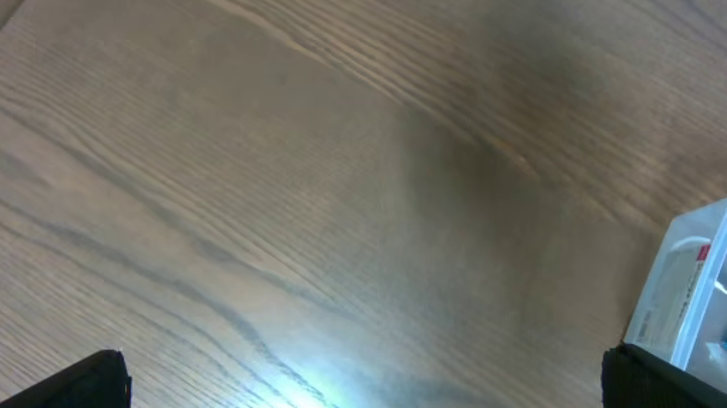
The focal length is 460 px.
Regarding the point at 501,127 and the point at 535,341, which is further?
the point at 501,127

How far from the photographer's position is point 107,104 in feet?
1.419

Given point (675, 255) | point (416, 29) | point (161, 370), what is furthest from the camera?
point (416, 29)

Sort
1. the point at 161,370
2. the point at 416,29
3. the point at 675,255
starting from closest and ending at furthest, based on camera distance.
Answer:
the point at 675,255, the point at 161,370, the point at 416,29

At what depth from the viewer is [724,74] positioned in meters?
0.410

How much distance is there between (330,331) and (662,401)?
32.8 cm

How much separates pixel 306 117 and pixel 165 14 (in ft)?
0.571

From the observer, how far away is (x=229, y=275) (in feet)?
1.306

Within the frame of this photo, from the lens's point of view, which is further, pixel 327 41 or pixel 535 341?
pixel 327 41

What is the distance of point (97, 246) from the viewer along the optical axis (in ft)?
1.340

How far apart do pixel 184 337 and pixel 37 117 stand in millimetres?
248

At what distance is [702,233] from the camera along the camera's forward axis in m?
0.325

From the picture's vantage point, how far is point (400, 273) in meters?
0.391

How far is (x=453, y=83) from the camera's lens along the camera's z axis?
421 millimetres

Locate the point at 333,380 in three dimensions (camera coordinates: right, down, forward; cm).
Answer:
(-2.4, 14.4, 37.8)

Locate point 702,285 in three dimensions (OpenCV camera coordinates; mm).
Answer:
(218, 52, 287)

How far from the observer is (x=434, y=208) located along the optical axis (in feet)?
1.312

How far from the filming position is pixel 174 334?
1.285 feet

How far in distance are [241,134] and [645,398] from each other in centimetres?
39.0

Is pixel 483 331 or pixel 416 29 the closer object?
pixel 483 331

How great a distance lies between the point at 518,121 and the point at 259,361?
30.6 cm

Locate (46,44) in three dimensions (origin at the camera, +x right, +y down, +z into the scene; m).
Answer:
(-0.302, -0.152, 0.447)

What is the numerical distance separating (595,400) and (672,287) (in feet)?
0.363
